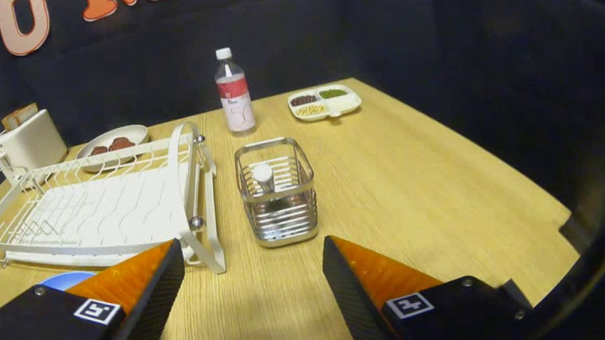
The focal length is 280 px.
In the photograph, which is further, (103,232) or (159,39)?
(159,39)

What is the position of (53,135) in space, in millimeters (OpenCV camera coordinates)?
(-660, -78, 512)

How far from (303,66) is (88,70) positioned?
0.669 m

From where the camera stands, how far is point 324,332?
196mm

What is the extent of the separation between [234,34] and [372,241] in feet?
2.244

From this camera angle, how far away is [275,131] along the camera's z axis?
548mm

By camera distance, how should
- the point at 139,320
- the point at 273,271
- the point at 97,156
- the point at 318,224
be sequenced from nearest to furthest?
the point at 139,320
the point at 273,271
the point at 318,224
the point at 97,156

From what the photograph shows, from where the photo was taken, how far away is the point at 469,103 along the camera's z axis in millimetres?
830

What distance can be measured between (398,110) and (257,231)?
1.354 ft

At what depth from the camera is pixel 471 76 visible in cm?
75.9

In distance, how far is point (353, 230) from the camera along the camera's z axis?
29.8 cm

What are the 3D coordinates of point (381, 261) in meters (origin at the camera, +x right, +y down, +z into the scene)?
(0.038, 0.050, 0.121)

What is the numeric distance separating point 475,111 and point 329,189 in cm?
79.4

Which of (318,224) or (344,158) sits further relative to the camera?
(344,158)

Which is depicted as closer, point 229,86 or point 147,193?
point 147,193

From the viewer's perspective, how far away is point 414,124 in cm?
47.9

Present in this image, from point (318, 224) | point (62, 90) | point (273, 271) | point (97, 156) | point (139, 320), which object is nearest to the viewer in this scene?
point (139, 320)

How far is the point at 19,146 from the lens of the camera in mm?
366

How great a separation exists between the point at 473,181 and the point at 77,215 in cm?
60.8

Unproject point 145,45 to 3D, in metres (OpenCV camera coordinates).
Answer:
(-0.430, -0.392, 0.602)

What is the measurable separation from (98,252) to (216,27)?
0.691 m

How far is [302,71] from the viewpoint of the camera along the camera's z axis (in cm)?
77.1

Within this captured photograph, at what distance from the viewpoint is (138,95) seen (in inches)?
27.05
